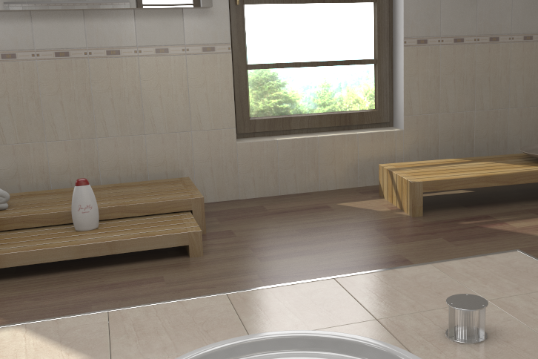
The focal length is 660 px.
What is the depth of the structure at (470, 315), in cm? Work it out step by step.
Edge pixels: (467, 293), (467, 343)
Physical size ≈ 18.1 cm
Size in pixels = 343 − 293 = 50 px
Depth = focal length × physical size / size in pixels = 660 × 18.1 / 50 = 238.9 cm
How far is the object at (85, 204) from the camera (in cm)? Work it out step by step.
Edge pixels: (81, 178), (86, 231)
Physical size ≈ 27.6 cm
Size in pixels = √((86 − 81)² + (231 − 178)²) = 53 px
Depth = focal length × physical size / size in pixels = 660 × 27.6 / 53 = 343.7 cm
